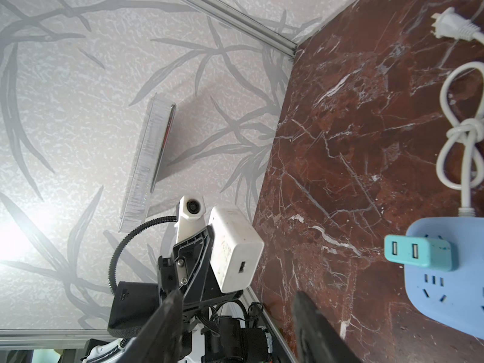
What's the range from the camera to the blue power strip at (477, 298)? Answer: I'd say 0.183 m.
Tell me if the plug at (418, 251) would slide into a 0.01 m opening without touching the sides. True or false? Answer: False.
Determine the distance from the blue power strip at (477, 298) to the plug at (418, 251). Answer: Roughly 0.059 m in a straight line.
